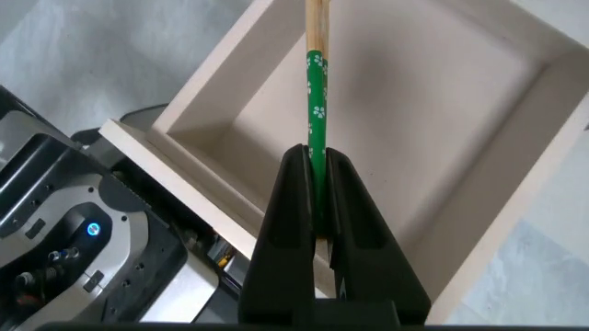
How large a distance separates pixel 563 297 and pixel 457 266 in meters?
0.750

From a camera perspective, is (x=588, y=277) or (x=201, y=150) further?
(x=588, y=277)

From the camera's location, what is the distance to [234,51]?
336 millimetres

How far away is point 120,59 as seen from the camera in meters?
0.910

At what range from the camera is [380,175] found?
1.495ft

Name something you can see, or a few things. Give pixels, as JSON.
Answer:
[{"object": "chopsticks", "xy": [317, 83]}]

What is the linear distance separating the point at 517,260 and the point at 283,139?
29.60 inches

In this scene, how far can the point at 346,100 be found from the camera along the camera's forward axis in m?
0.473

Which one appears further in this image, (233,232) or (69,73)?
(69,73)

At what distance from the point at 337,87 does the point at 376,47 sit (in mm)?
95

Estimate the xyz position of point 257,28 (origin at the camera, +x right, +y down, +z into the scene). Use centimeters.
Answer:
(-4.1, -15.7, 34.6)

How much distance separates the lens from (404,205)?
44.8 cm

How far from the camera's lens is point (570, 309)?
0.771 m

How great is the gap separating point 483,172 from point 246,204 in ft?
1.017

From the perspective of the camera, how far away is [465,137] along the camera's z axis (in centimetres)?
46.4

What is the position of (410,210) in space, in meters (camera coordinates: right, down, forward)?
(0.175, 0.067, 0.447)

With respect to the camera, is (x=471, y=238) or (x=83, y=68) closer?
(x=471, y=238)

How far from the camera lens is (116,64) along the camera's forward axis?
2.984ft
